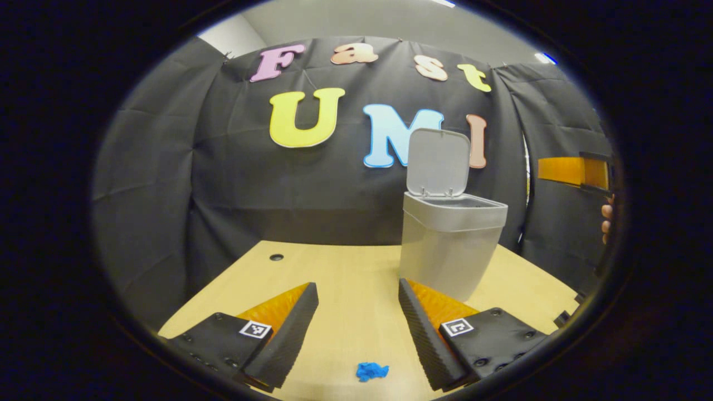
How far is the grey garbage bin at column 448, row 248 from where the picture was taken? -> Roughly 31.4 cm.
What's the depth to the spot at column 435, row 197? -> Around 50.5 cm.
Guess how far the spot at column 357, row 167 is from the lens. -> About 74.3 cm.
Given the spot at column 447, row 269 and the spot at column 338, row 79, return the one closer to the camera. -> The spot at column 447, row 269 sits closer.
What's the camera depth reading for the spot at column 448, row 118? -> 68.7 cm.
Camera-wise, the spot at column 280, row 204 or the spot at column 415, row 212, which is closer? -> The spot at column 415, row 212 is closer to the camera.
